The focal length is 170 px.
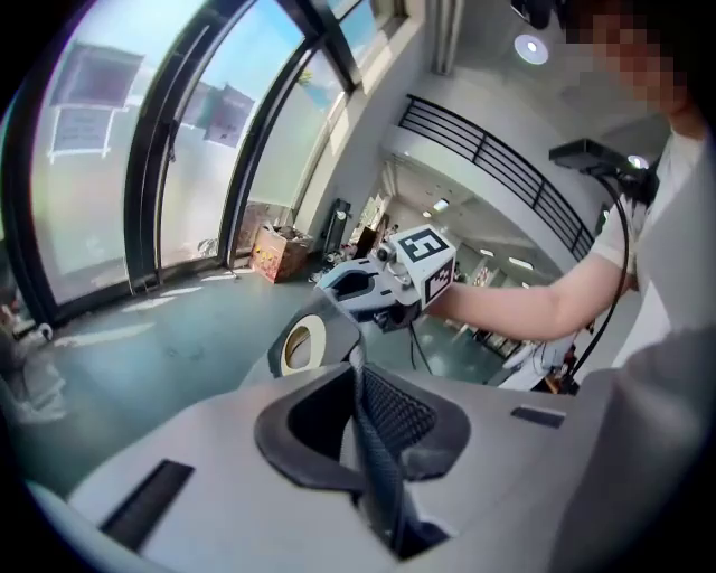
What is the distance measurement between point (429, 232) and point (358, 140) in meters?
2.439

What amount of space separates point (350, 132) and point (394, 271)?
89.25 inches

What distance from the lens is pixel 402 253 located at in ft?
0.692

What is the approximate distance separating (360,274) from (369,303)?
0.052m

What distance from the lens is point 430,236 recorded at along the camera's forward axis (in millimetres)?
216

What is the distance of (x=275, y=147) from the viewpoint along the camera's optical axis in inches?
47.44

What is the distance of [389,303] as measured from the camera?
0.664 ft

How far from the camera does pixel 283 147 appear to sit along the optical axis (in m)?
1.260

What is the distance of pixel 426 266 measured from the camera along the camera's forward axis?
7.40 inches

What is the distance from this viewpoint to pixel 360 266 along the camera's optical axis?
0.242 m

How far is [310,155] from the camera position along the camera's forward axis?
1.551 meters

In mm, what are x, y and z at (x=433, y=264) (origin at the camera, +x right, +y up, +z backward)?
(89, 24, -188)

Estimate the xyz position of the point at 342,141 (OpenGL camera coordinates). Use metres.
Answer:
(-0.167, 1.628, -1.570)

